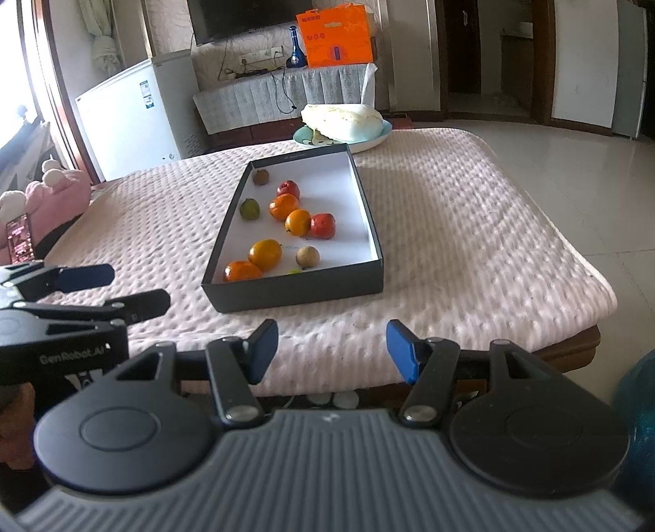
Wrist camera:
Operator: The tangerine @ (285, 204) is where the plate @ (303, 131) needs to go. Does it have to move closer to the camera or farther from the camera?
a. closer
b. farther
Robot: a
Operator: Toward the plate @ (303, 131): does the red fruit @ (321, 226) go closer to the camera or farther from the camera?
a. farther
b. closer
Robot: a
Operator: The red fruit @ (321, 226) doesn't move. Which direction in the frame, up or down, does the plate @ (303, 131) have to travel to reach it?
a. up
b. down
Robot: b
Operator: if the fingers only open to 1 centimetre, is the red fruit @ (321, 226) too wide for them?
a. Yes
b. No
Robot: a
